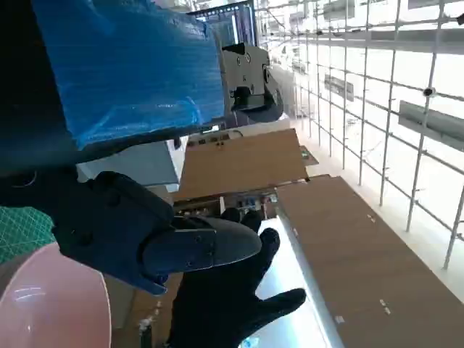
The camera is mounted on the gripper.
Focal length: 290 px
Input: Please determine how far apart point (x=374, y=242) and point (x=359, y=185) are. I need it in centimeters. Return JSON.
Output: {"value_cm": 129.4}
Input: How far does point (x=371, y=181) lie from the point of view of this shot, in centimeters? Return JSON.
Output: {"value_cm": 334.8}
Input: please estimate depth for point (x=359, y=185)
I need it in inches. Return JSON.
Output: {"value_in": 135.4}
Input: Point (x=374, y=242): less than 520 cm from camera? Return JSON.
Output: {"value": true}
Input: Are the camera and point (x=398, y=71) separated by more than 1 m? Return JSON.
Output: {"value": true}
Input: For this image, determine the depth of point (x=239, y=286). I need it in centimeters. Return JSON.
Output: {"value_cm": 31.6}
